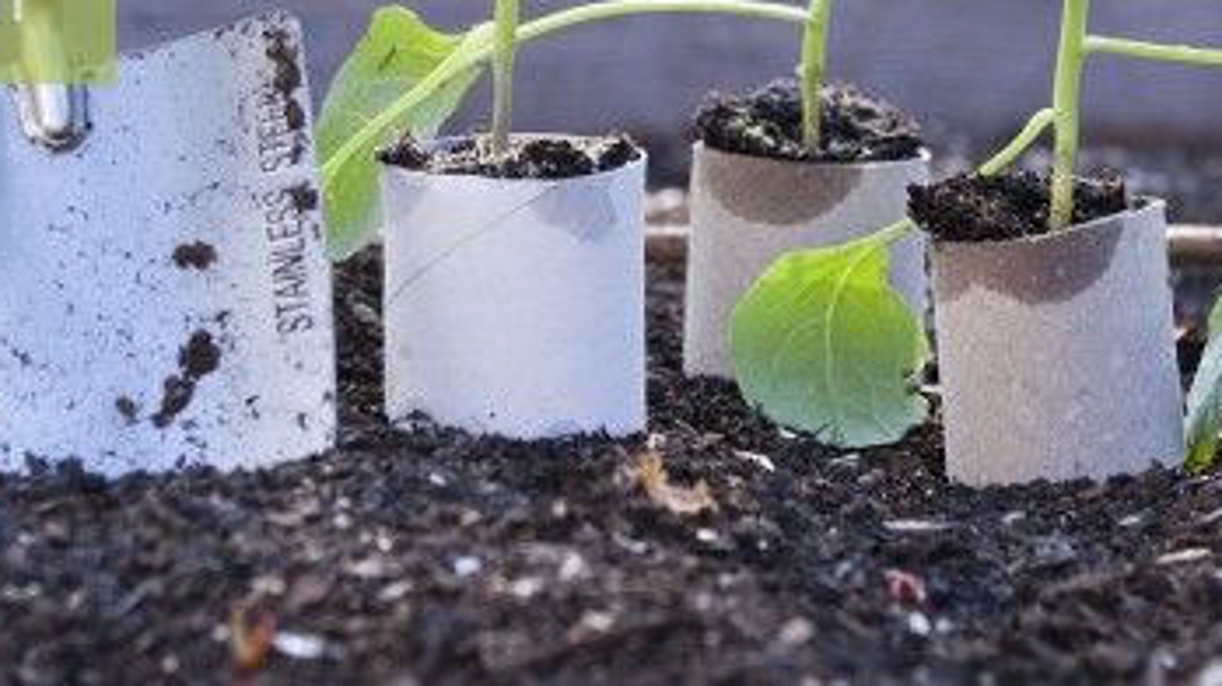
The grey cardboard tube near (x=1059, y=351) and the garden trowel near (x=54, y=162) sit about 7 inches from each other.
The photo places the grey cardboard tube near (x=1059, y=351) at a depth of 34 inches.
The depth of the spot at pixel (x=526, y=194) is 33 inches.
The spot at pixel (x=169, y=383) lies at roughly 33 inches from the camera.
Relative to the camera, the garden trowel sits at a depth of 34 inches.
